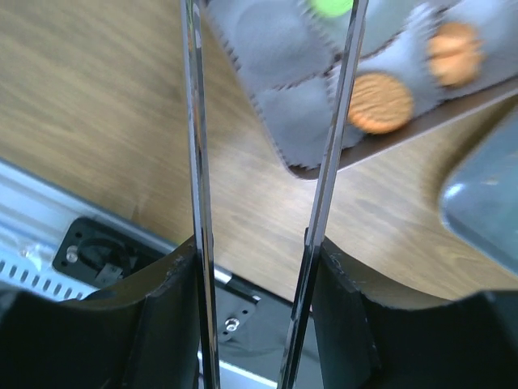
Operator: how much further forward from the gripper tips to the round brown biscuit at x=382, y=101
Robot: 11.1 cm
Operator: Should the TCP slide left or right to align with the round brown biscuit at x=382, y=101?
Robot: Right
